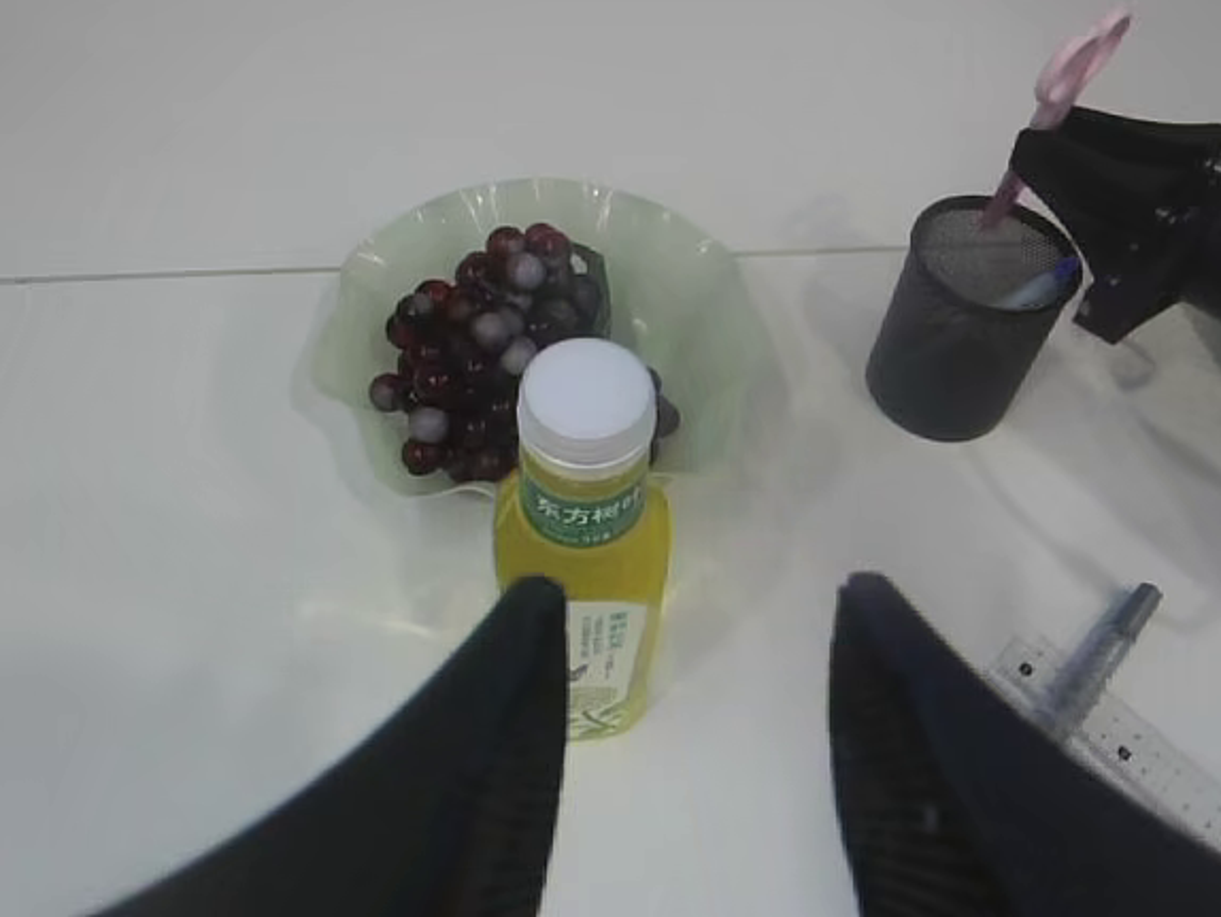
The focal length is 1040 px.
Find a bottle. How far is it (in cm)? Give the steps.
Position in the image: (583, 522)
Endpoints: (494, 538), (668, 538)
Span in the image = 668 - 494 = 174 px
Actual span: about 5.8 cm
Depth = focal length * actual span / span in the image = 1040 * 5.8 / 174 = 34.7 cm
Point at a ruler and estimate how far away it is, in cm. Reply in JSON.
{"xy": [1117, 745], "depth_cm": 46.3}
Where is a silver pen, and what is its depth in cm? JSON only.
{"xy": [1085, 677], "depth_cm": 47.4}
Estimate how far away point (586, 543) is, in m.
0.334
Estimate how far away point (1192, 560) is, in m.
0.531
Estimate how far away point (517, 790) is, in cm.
9.2
